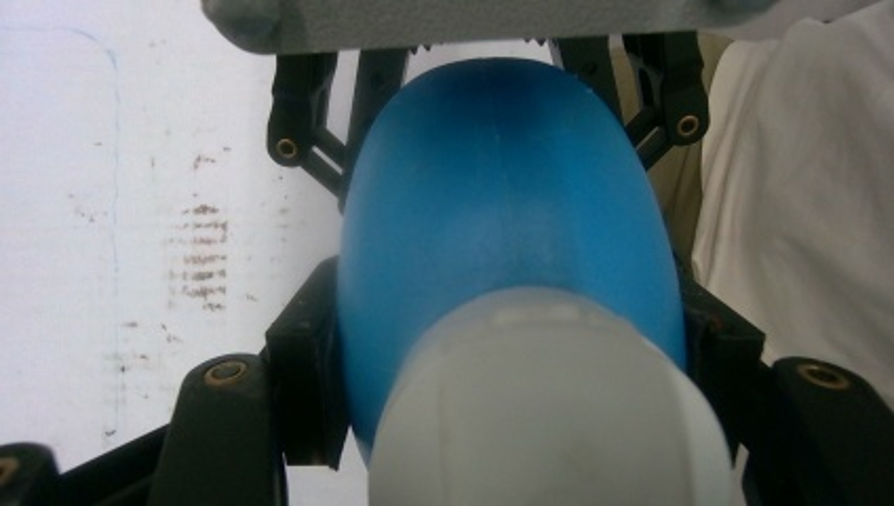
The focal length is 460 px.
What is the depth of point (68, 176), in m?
0.311
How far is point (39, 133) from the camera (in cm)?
31.0
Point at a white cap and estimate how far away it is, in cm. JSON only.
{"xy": [545, 414], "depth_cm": 5.2}
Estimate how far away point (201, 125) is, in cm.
31.0
